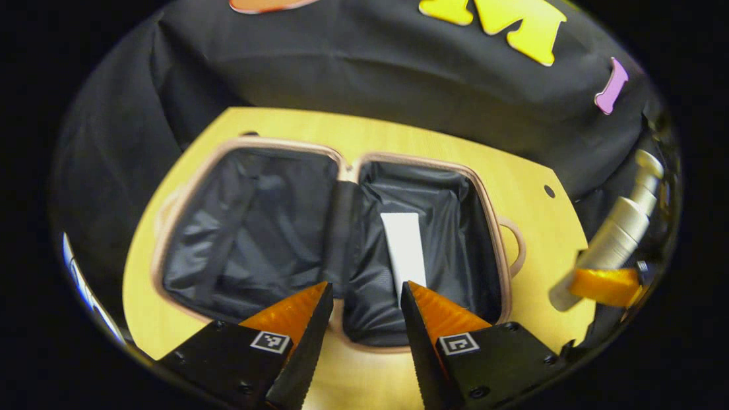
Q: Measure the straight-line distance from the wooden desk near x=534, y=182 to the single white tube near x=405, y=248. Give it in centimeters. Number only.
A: 51.6
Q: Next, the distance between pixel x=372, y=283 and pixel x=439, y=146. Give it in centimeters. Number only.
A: 39.0
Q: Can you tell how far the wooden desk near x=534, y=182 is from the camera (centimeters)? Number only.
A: 47.8
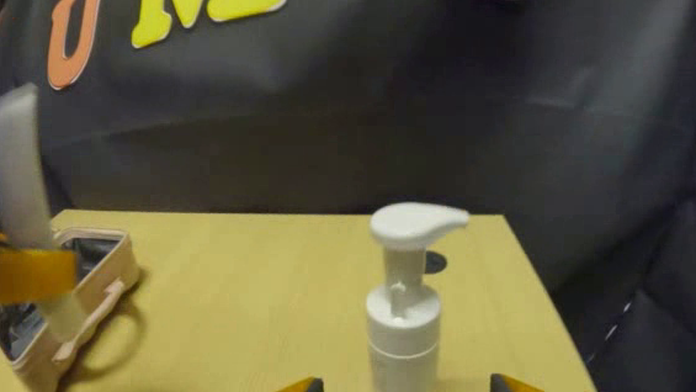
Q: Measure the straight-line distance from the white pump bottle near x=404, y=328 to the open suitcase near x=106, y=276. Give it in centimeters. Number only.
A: 42.6
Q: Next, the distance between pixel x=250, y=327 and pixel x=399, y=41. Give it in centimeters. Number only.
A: 52.5
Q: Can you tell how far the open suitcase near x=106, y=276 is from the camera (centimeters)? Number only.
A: 45.1
